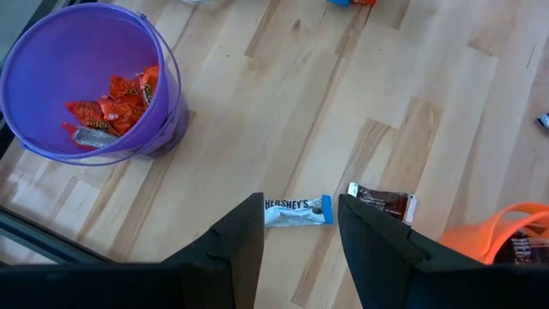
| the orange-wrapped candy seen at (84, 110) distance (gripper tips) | 301 millimetres |
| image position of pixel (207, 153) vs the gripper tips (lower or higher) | higher |
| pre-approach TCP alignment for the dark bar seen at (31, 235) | 291 millimetres left, 136 millimetres down |
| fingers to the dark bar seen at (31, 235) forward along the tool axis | 167 millimetres |
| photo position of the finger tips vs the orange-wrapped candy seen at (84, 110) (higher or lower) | lower |
